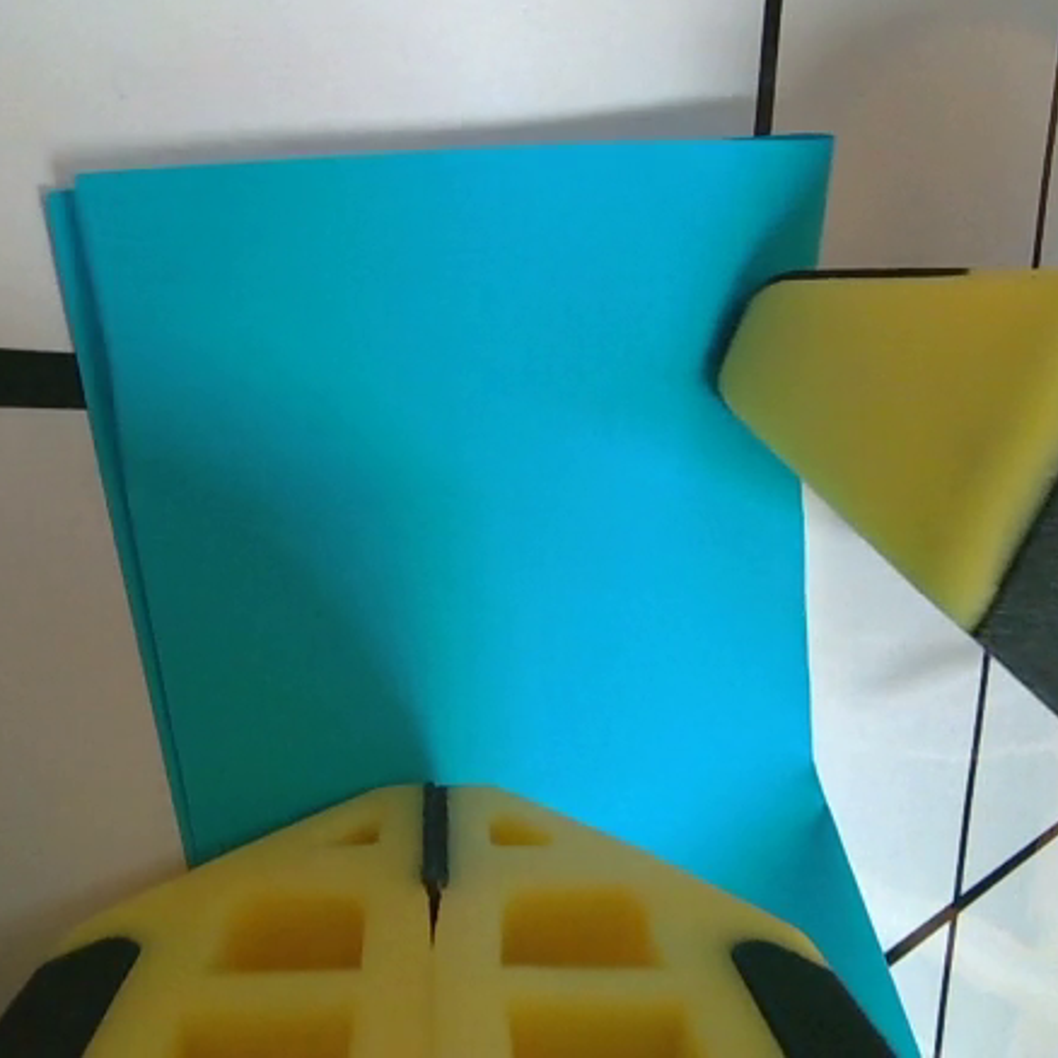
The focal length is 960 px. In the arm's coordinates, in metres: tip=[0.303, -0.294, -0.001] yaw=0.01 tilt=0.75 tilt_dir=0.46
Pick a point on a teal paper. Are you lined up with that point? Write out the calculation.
Teal paper: at (452, 525)
Spot straight below the gripper: (432, 831)
Offset right in the picture ≈ 0.001 m
Offset up in the picture ≈ 0.031 m
Picture right, in the arm's axes = (cos(yaw), sin(yaw)) = (cos(0.01), sin(0.01)) = (1.000, 0.010)
Picture up, in the arm's axes = (-sin(yaw), cos(yaw)) = (-0.010, 1.000)
Move = offset right * picture right + offset up * picture up = 0.001 * (1.000, 0.010) + 0.031 * (-0.010, 1.000) = (0.001, 0.031) m
New position = tip + move = (0.303, -0.294) + (0.001, 0.031) = (0.304, -0.263) m
Length of the move = sqrt(0.001^2 + 0.031^2) = 0.031 m
Lined up (within 0.02 m)? 0.031 >= 0.02, so no
